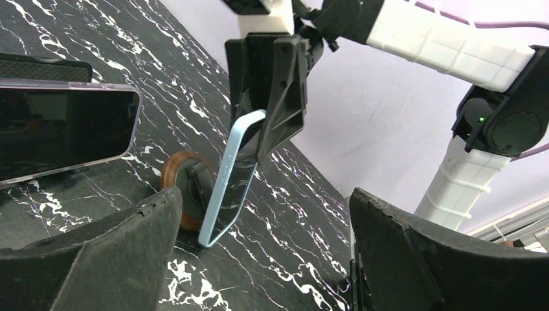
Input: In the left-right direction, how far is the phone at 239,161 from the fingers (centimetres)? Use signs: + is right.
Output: -2.6
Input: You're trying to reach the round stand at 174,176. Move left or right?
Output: left
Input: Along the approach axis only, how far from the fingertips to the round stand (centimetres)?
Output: 10.4
